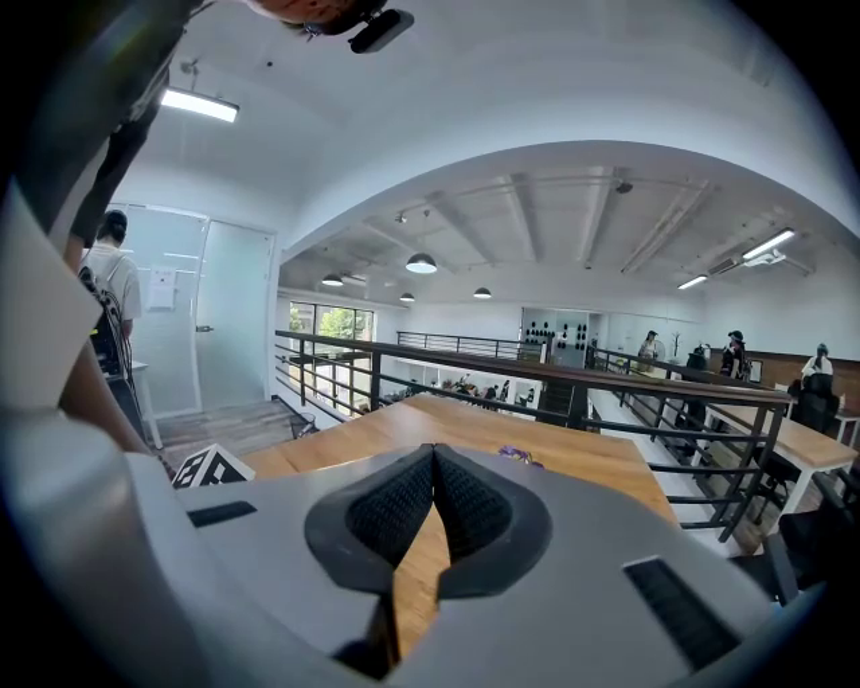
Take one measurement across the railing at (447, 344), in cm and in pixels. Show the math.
True span ~ 457.1 cm
Edge pixels: (397, 340), (541, 352)
Apparent span = sqrt((541 - 397)**2 + (352 - 340)**2) = 144 px
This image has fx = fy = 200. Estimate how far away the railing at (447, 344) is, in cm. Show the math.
Depth = focal length * true span / apparent span = 200 * 457.1 / 144 = 634.9 cm
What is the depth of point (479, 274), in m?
5.850
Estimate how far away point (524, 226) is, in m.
3.654
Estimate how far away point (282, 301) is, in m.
4.520
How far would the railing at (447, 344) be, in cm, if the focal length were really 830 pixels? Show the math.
Depth = focal length * true span / apparent span = 830 * 457.1 / 144 = 2634.7 cm
